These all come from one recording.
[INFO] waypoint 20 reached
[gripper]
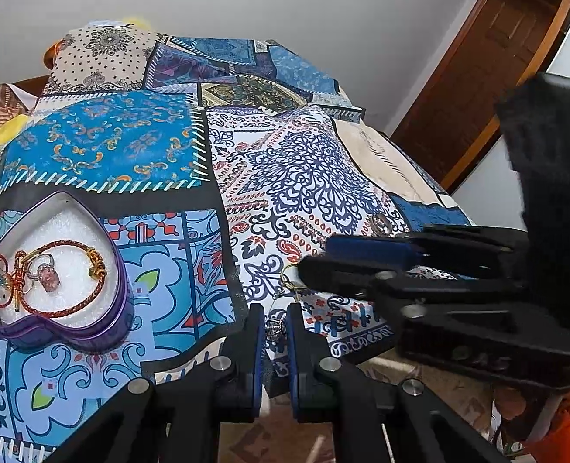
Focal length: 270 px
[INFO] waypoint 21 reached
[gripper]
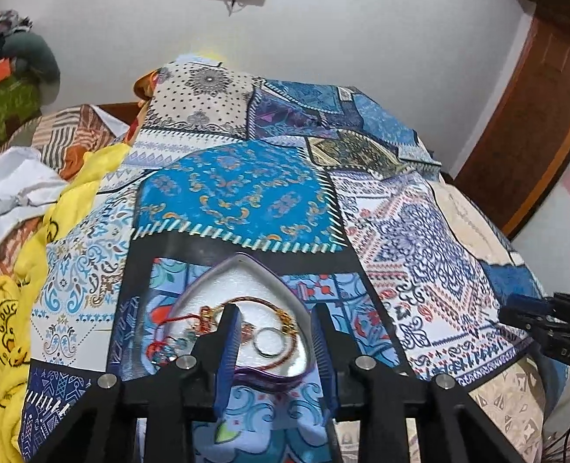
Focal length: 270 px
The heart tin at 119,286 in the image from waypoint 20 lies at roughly 11.5 cm from the camera.
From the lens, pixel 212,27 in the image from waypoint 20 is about 106.2 cm away.
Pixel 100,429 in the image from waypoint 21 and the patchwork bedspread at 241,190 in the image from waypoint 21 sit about 27.5 cm from each other.
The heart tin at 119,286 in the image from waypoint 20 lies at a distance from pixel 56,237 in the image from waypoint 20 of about 6.3 cm.
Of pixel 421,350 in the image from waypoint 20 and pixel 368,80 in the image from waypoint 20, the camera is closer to pixel 421,350 in the image from waypoint 20.
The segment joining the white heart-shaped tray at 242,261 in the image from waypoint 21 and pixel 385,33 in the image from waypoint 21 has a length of 163.4 cm.
